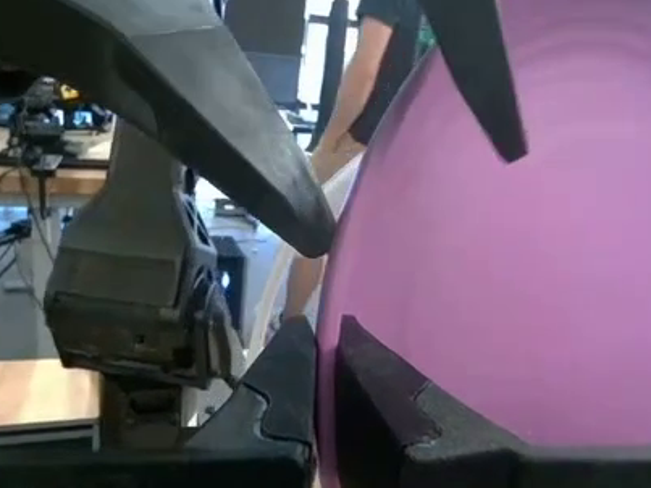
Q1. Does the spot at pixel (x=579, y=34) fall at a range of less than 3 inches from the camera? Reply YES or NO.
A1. NO

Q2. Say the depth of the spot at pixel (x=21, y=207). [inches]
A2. 53.3 inches

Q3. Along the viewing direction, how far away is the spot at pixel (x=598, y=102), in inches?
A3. 5.9 inches

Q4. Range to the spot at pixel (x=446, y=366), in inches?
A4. 5.1 inches

